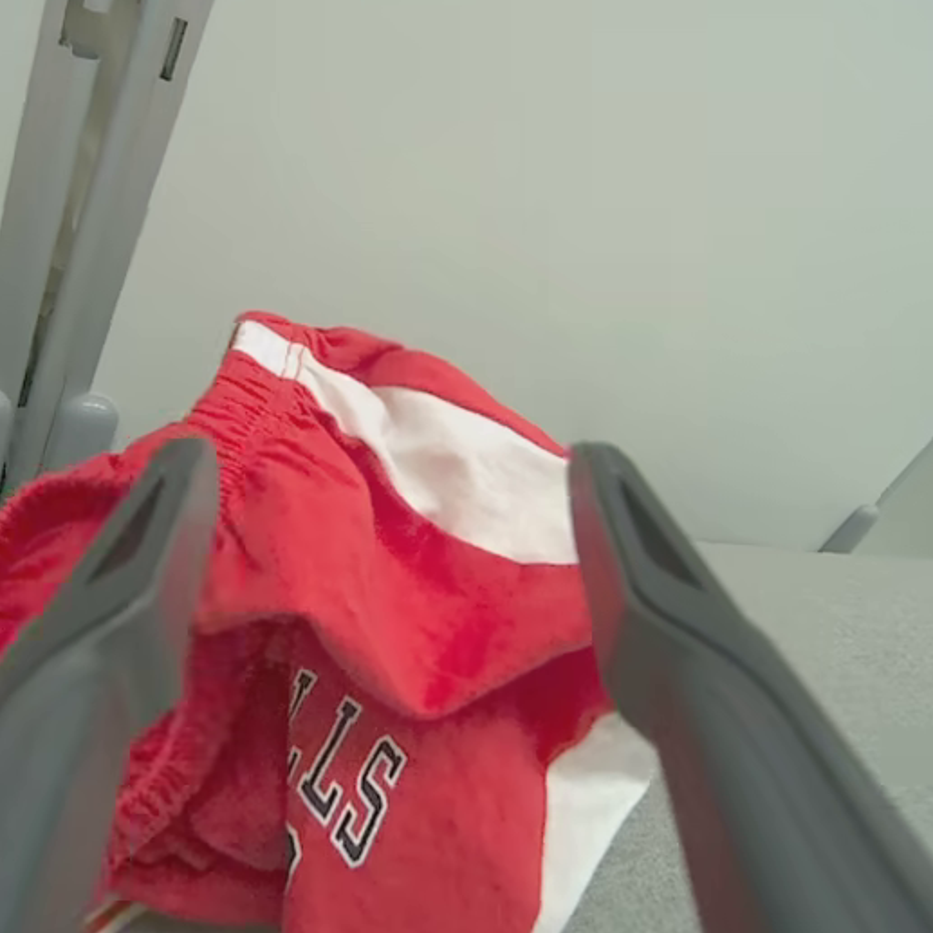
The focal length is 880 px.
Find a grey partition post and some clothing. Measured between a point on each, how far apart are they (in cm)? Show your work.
Grey partition post: at (67, 424), depth ~ 58.3 cm
Clothing: at (388, 776), depth ~ 18.6 cm
Gap across the image ~ 20.7 cm
Depth gap = 58.3 - 18.6 = 39.7 cm
Distance = sqrt(gap across the image**2 + depth gap**2) = sqrt(20.7**2 + 39.7**2) = 44.8 cm
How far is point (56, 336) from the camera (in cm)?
55.9
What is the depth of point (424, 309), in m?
0.632
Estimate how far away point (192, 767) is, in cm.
18.5
